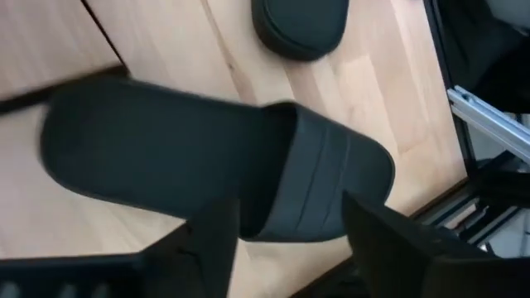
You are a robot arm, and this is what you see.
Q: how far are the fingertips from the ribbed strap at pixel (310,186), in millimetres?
81
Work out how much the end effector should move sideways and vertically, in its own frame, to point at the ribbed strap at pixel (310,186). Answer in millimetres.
20 right, 31 down
